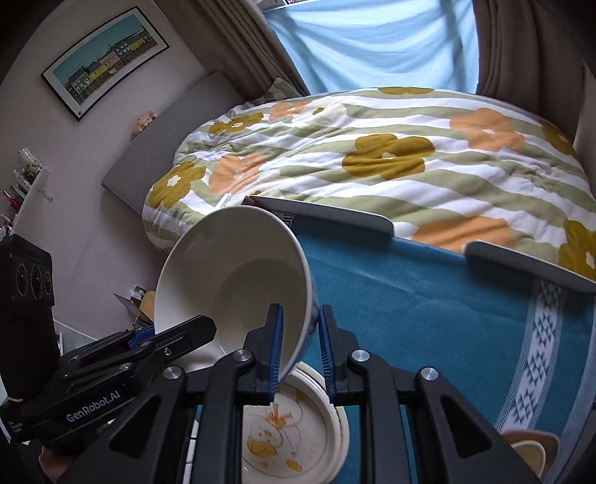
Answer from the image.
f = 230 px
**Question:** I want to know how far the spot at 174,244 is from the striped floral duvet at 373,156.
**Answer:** 0.863 meters

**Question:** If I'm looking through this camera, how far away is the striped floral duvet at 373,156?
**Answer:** 0.645 meters

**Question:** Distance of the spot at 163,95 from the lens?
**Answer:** 0.992 meters

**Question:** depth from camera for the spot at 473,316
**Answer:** 0.205 meters

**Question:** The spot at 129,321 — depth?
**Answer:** 1.145 meters

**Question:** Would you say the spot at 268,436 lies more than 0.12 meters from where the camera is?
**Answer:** Yes

